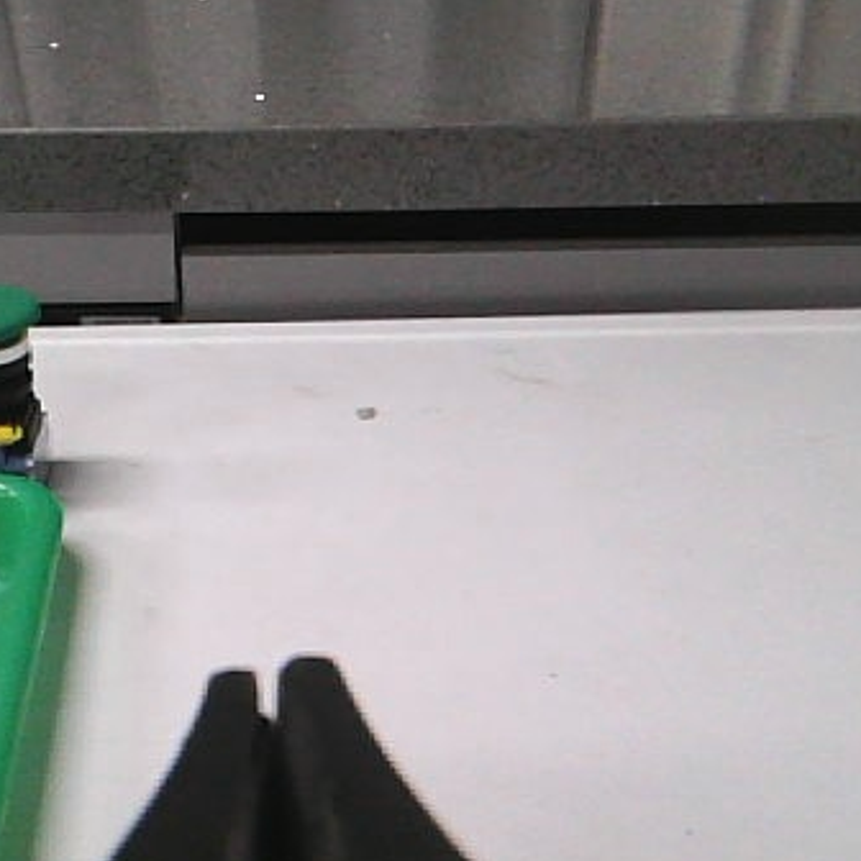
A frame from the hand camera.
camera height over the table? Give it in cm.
25.6 centimetres

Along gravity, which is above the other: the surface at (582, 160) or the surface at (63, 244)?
The surface at (582, 160)

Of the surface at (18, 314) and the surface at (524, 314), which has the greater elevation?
The surface at (18, 314)

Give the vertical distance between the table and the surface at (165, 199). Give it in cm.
6.4 centimetres

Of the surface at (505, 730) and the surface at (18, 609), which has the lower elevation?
The surface at (505, 730)

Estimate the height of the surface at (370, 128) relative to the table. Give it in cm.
9.3 centimetres

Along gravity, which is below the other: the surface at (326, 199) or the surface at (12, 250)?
The surface at (12, 250)

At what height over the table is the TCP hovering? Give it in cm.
17.1 centimetres

